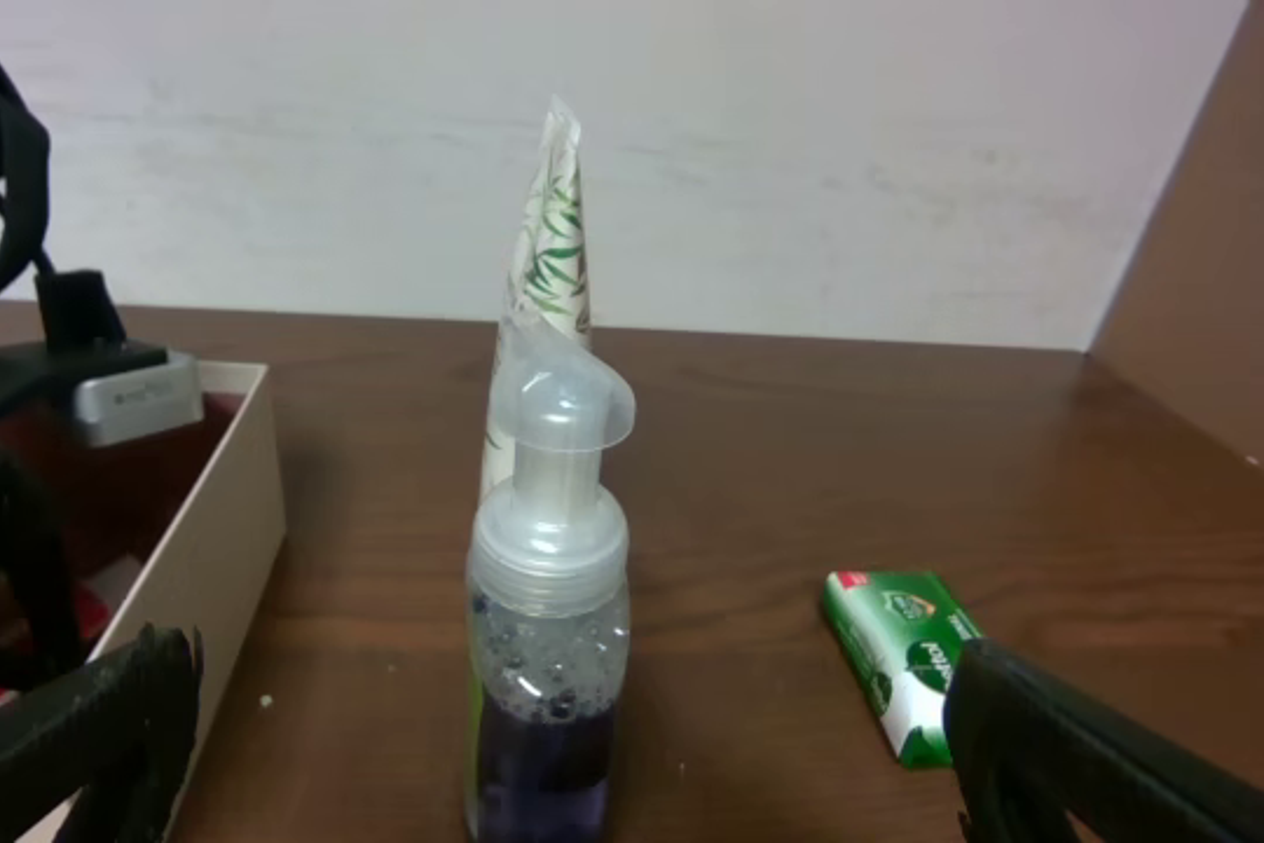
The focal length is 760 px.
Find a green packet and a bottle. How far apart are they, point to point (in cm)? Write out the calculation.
Green packet: pixel (900, 621), depth ≈ 31.7 cm
Bottle: pixel (546, 560), depth ≈ 18.4 cm
Gap across the image ≈ 15.3 cm
Depth gap = 31.7 - 18.4 = 13.3 cm
Total distance = sqrt(gap across the image^2 + depth gap^2) = sqrt(15.3^2 + 13.3^2) = 20.3 cm
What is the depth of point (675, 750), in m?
0.289
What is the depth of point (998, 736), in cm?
8.4
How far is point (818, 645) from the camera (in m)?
0.342
